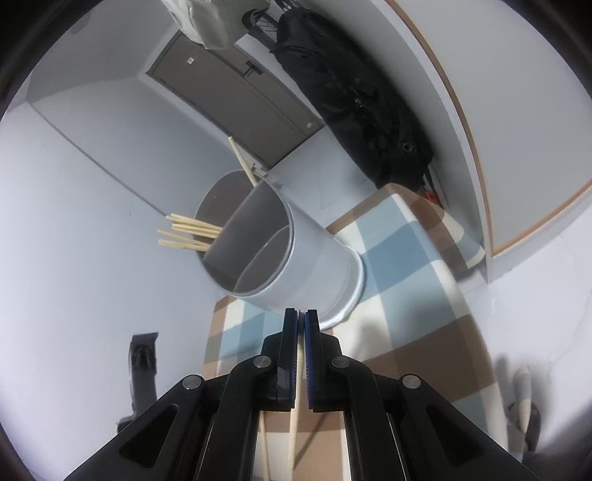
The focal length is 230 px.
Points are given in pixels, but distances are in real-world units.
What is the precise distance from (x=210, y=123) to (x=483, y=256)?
2.585 metres

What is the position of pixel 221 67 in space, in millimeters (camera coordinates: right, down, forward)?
(-805, -1901, 1600)

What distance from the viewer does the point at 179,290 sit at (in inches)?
44.84

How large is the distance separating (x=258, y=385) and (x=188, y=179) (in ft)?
6.122

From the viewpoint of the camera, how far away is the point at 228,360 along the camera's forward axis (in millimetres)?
355

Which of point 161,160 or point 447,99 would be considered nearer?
point 447,99

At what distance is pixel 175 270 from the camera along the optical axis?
1.171m

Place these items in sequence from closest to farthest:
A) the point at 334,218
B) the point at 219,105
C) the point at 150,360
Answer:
the point at 150,360 < the point at 334,218 < the point at 219,105

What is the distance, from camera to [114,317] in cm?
77.8

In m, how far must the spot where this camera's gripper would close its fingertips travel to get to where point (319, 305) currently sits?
0.100

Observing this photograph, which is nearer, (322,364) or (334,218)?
(322,364)

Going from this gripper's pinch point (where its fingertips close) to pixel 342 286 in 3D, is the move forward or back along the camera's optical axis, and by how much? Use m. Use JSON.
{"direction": "forward", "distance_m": 0.106}

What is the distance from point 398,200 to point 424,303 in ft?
0.509

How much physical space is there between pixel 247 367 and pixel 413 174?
1.543 feet

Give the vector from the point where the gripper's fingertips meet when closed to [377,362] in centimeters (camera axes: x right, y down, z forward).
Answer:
(7.2, 6.6, 6.2)

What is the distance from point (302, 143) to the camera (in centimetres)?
226.3

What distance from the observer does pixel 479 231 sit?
1.176 ft

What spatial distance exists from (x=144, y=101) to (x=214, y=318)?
232.3 centimetres

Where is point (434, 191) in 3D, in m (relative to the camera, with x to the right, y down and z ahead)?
(0.388, -0.187, 0.559)

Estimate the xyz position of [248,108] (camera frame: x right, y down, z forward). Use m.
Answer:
(-0.551, -1.558, 1.987)

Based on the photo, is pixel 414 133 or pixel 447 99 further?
pixel 414 133

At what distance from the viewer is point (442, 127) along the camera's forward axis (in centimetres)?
25.2

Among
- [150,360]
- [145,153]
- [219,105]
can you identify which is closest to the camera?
[150,360]

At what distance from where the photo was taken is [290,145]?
2353mm

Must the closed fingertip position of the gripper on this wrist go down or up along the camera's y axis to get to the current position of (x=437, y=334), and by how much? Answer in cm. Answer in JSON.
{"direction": "down", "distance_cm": 3.3}

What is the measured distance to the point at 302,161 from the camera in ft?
6.255

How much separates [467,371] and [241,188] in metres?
0.284
